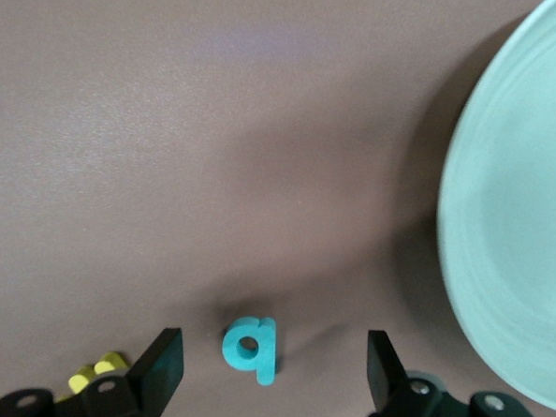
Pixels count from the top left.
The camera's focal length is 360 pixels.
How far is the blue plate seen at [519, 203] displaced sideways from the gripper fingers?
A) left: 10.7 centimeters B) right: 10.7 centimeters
B
